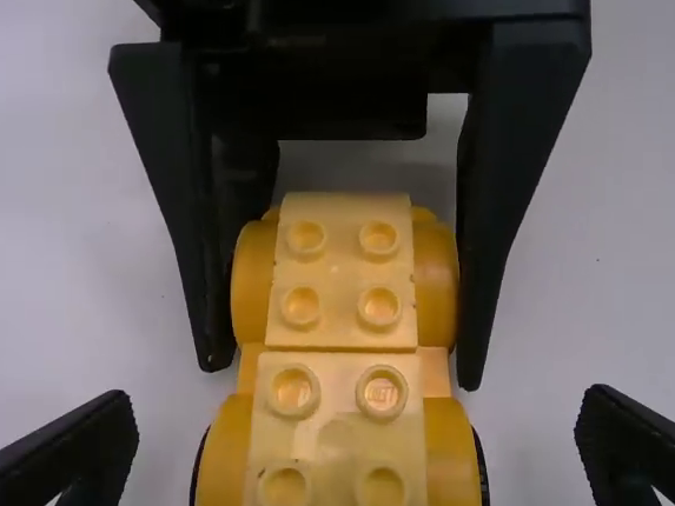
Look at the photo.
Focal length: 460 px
Checking pixel column 417, row 200 against pixel column 632, row 499, the one with less depth is pixel column 632, row 499.
The distance from the camera to pixel column 595, row 385 comes out to 9 centimeters.
The 3D distance between pixel column 214, row 99 and pixel column 614, row 505 comes to 12 centimeters.
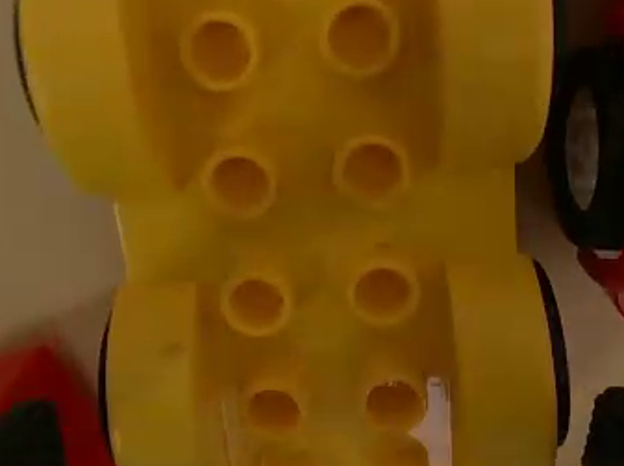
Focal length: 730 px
The distance from the camera to pixel column 519, row 368 comes out to 8 centimeters.
The 3D distance between pixel column 415, row 106 and pixel column 180, row 111 comes to 3 centimeters.
